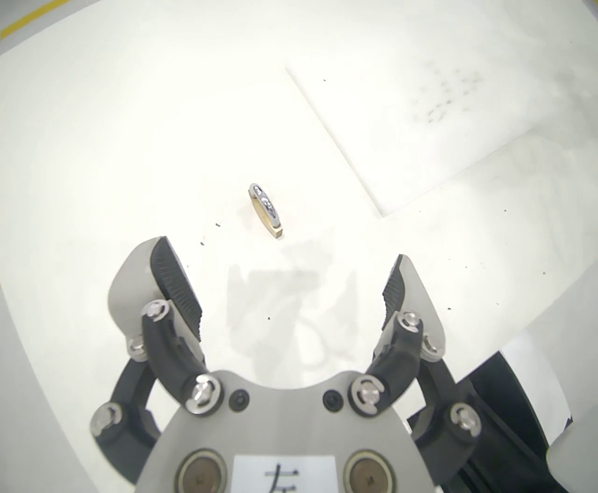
(1) How far is point column 287, row 46 from where the picture was taken?
Solution: 0.243 m
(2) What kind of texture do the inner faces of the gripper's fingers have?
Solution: Black with ridges
(3) How much further from the camera does the thin white sheet at pixel column 419, row 153 appear to be than the spot at pixel column 266, row 211?
Solution: 0.044 m
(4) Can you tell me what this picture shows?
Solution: A two-fingered robot gripper is held over a white surface with a small silver and gold-coloured metal object and a thin white sheet lying on it.
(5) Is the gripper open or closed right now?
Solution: Open
